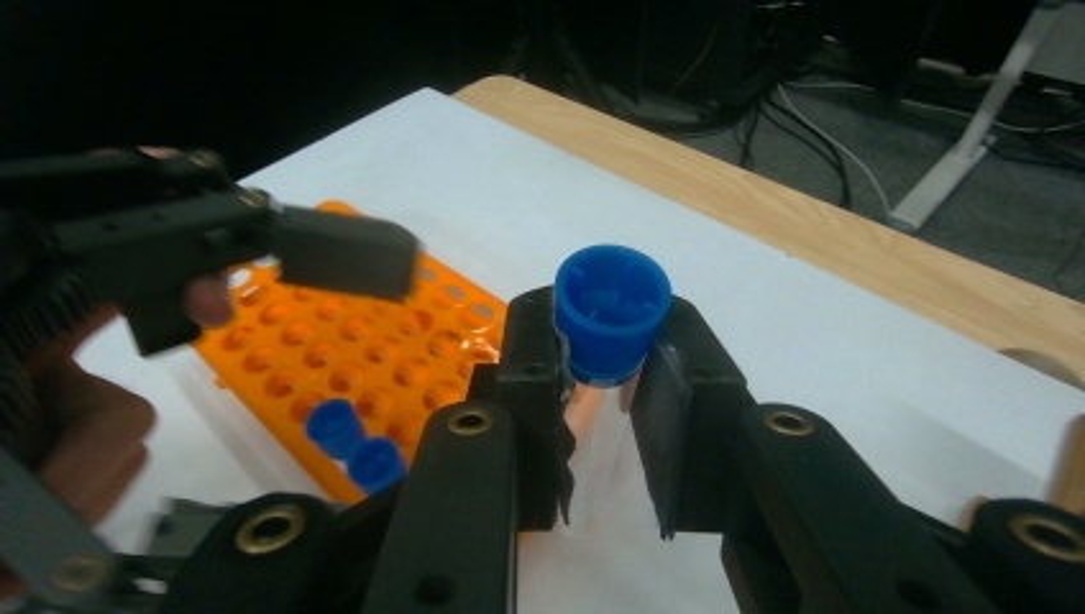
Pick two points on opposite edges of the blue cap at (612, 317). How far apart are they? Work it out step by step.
Actual span ≈ 2.2 cm
Endpoints: (612, 246), (612, 385)
Apparent span = 385 − 246 = 139 px
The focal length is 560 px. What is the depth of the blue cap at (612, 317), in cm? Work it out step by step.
Distance = focal length × actual span / apparent span = 560 × 2.2 / 139 = 8.9 cm
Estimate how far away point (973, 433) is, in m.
0.281
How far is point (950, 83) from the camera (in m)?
1.698
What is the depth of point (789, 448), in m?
0.066
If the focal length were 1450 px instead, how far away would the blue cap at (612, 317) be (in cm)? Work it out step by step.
Distance = focal length × actual span / apparent span = 1450 × 2.2 / 139 = 22.9 cm
